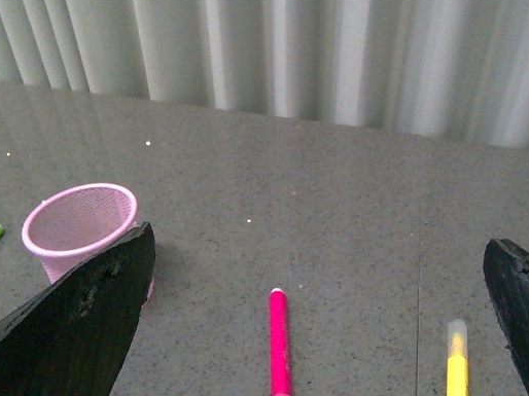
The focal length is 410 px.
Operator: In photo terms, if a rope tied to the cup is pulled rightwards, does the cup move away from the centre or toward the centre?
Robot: Toward the centre.
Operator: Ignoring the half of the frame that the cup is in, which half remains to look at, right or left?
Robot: Right.
